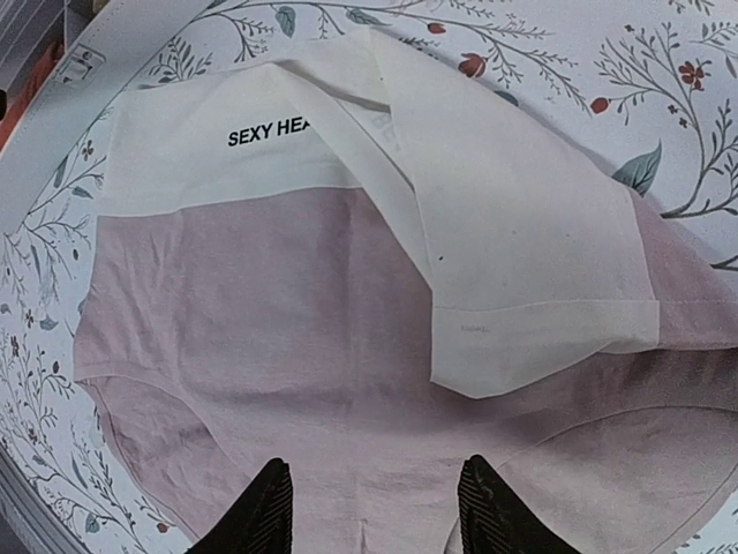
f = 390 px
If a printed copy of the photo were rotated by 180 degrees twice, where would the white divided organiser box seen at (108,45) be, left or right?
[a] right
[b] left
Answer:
[b]
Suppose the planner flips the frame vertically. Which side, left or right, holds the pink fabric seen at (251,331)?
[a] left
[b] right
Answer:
[a]
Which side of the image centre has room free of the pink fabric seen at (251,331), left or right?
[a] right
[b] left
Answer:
[a]
